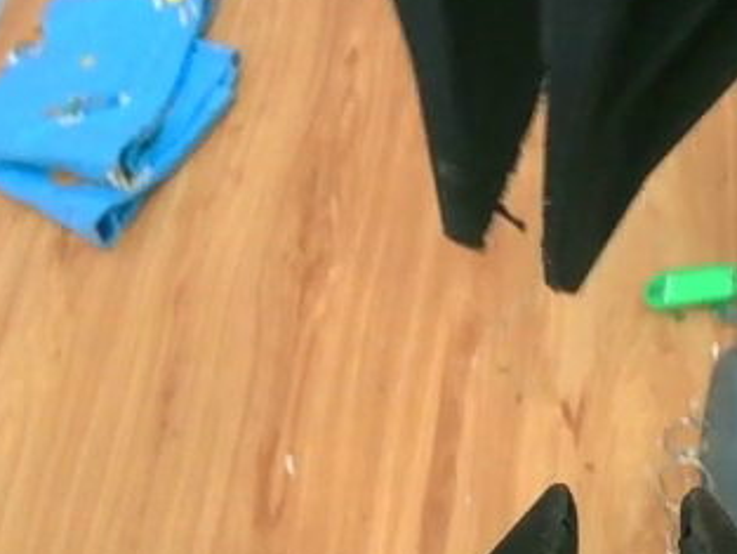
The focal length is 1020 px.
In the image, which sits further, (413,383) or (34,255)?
(34,255)

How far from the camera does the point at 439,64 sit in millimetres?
187

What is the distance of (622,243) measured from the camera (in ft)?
1.569

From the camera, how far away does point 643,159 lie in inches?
7.65

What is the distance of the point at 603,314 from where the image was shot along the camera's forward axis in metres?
0.465

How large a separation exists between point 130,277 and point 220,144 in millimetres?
96

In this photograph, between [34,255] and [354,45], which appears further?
[34,255]

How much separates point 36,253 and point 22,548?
19.9 cm

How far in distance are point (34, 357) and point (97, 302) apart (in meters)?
0.049

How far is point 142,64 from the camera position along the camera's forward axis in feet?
2.370

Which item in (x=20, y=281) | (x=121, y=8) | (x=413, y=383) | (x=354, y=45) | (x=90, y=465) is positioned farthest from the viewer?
(x=121, y=8)

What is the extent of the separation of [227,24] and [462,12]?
565 millimetres

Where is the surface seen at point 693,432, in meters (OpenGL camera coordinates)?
(0.137, -0.066, -0.413)

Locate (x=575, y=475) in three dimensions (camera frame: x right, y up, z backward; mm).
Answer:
(90, -86, -434)

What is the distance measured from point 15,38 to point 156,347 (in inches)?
13.87

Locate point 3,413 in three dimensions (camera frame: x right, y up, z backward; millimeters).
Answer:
(-204, -81, -651)

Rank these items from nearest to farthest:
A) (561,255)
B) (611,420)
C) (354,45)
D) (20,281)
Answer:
(561,255) < (611,420) < (354,45) < (20,281)

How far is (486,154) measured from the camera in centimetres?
20.1

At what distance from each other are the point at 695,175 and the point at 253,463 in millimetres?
262

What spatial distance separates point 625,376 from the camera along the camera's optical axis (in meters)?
0.444

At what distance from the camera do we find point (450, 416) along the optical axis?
48.4 cm

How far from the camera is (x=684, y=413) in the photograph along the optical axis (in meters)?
0.420
